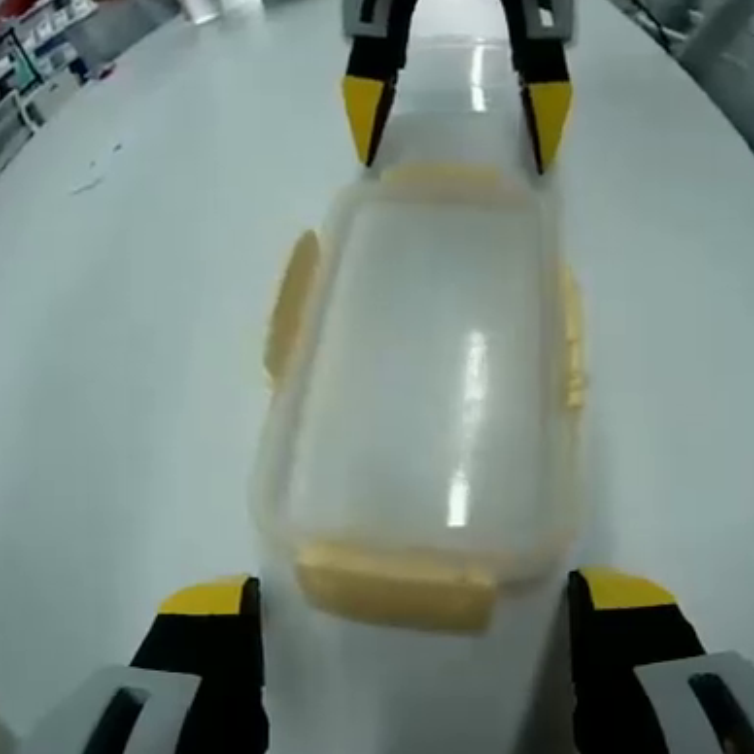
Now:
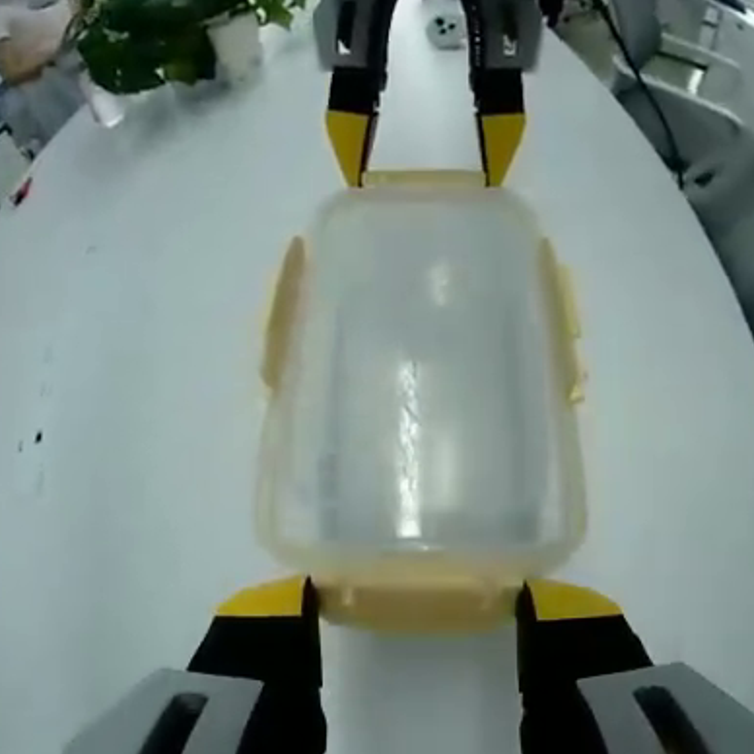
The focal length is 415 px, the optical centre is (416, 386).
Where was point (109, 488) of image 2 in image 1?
[181, 147]
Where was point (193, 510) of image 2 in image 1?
[258, 132]
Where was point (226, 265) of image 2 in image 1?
[313, 48]
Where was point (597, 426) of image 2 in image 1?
[587, 100]
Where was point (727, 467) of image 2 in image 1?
[706, 149]
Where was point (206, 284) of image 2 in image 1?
[297, 55]
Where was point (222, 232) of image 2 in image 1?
[311, 39]
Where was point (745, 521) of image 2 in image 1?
[733, 182]
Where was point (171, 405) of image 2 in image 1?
[257, 97]
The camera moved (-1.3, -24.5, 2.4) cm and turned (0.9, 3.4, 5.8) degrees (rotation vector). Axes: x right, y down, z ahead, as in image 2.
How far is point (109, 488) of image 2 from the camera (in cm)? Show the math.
Match in image 1: (181, 147)
Lens distortion: too large to triangulate
Depth ≈ 22.7 cm
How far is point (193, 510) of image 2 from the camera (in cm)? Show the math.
Match in image 1: (258, 132)
Lens distortion: too large to triangulate
Depth ≈ 21.9 cm
